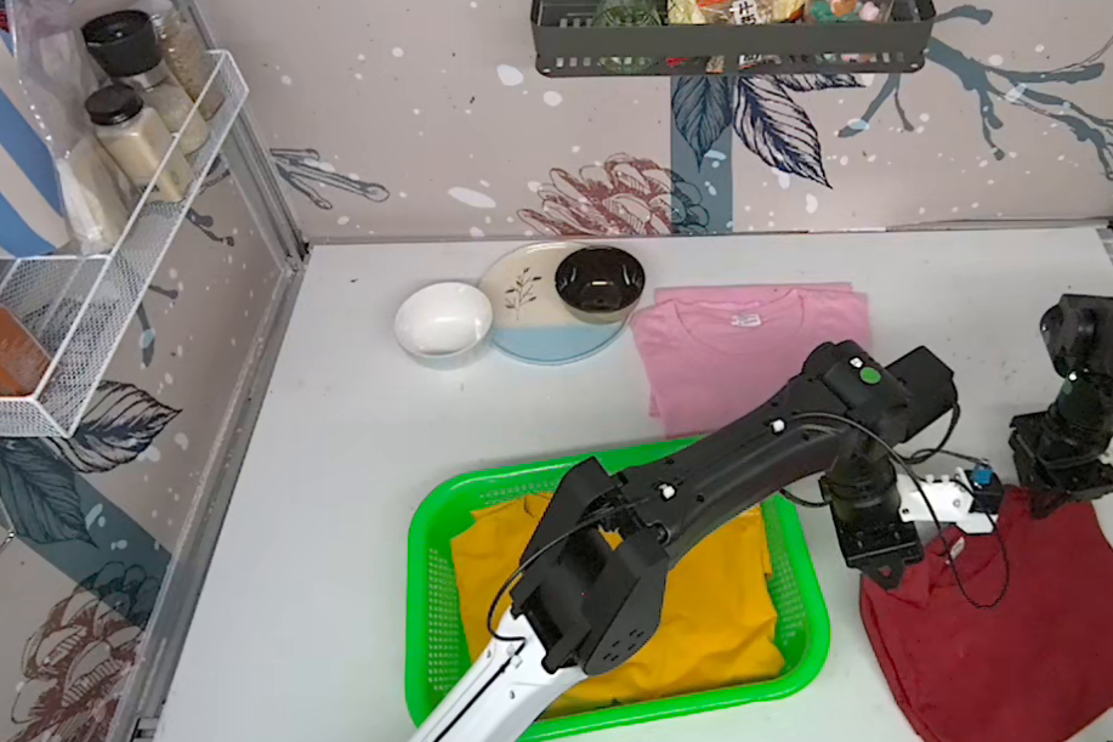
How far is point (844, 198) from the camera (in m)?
1.26
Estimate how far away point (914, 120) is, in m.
1.19
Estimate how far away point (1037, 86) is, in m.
1.14
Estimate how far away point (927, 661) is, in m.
0.84
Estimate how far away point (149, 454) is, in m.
0.96
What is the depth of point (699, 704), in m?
0.74
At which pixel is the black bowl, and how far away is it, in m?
(600, 282), 1.146 m
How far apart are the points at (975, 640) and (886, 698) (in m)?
0.11
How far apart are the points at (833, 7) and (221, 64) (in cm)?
62.6
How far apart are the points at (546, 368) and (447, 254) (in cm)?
26.1
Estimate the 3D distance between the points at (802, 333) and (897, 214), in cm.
27.8
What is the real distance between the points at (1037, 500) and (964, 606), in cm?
13.1
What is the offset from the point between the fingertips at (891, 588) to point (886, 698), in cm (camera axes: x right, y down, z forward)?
-0.3, 10.8, 0.8
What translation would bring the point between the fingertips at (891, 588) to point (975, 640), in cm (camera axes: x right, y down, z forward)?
9.1, 6.2, 3.3
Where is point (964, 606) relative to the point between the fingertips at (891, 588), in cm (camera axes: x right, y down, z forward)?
9.0, 3.9, 6.4
